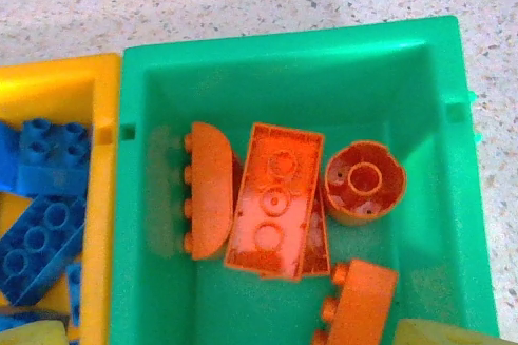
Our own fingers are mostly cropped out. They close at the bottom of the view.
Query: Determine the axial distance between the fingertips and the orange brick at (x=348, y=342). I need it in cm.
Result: Approx. 5 cm.
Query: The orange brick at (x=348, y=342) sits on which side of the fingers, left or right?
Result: Right.
